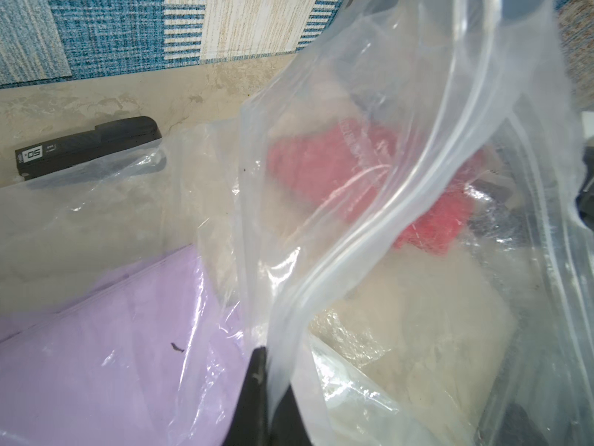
camera-to-surface at (25, 255) distance - 9 inches
measured depth of the surface at (75, 105) - 12 inches
the surface at (33, 38) ↔ the surface at (75, 105) distance - 3 inches
